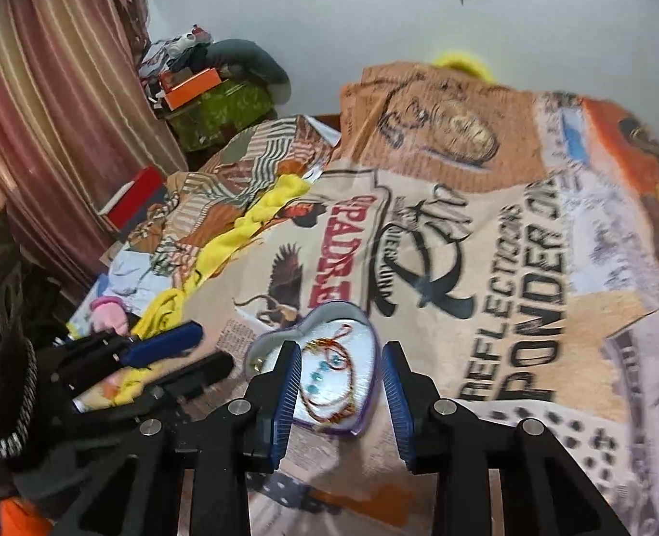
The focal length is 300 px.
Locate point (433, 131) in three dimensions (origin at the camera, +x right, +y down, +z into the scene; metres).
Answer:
(0.172, -0.229, 0.438)

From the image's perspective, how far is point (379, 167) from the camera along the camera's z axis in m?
0.45

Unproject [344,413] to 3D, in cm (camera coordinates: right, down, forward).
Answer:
(0.9, 9.2, 17.4)

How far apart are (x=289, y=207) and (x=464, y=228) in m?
0.20

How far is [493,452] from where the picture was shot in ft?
0.20

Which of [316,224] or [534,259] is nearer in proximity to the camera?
[534,259]

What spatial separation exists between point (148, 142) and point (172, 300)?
4.423ft

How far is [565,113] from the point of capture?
1.405ft

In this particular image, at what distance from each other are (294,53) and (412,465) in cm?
166.8

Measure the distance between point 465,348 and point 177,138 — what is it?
1805 millimetres

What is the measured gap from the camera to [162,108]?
49.38 inches

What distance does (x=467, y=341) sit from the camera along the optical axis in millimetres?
203

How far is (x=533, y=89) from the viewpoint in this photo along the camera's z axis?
862 millimetres

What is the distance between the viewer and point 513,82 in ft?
2.93

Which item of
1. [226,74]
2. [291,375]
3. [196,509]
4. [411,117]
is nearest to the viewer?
[196,509]

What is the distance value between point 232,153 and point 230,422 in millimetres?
1075

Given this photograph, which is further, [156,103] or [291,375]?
[156,103]

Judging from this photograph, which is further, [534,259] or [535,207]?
[535,207]

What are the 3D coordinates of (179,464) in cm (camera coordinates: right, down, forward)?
(-4.3, 5.5, 6.3)

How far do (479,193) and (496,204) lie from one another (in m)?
0.08

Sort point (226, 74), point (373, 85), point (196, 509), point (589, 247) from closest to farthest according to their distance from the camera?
point (196, 509), point (589, 247), point (373, 85), point (226, 74)

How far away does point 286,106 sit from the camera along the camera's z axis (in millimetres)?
1548

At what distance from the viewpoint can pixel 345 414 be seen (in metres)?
0.17
